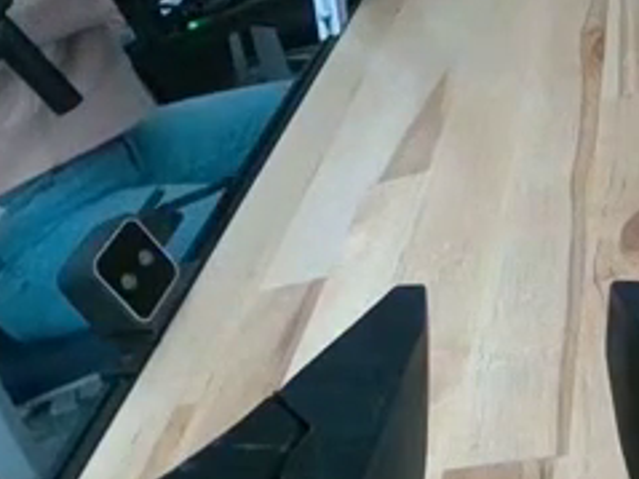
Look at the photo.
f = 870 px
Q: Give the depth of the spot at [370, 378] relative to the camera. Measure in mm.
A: Around 78 mm.
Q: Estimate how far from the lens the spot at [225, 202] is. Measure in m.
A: Around 0.541 m.
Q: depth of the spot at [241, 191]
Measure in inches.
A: Around 21.3 in.
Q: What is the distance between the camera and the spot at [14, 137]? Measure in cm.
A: Around 91.0 cm.
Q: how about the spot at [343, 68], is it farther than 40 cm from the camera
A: Yes.
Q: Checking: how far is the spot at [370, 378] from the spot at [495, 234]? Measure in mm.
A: Around 308 mm.
